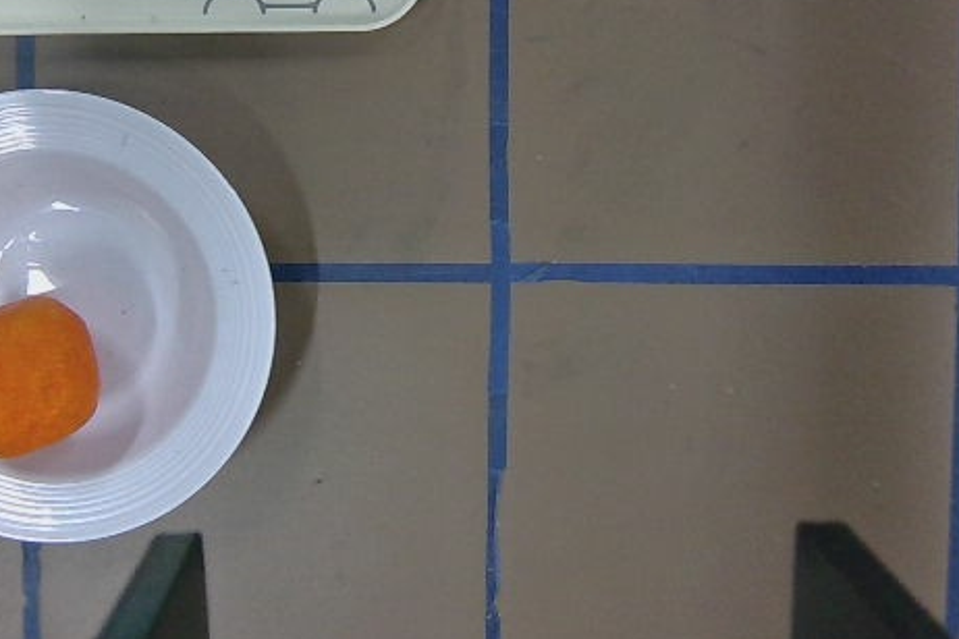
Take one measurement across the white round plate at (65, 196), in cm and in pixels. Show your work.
Actual span ≈ 22.3 cm
Edges: (47, 92), (47, 540)
Span in the image = 540 - 92 = 448 px
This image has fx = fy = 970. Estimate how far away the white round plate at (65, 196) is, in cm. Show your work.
Depth = focal length × actual span / span in the image = 970 × 22.3 / 448 = 48.3 cm
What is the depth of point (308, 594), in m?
0.51
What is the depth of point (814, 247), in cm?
49.6
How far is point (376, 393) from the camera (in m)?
0.50
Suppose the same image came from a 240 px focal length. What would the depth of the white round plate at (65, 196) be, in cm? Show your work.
Depth = focal length × actual span / span in the image = 240 × 22.3 / 448 = 11.9 cm
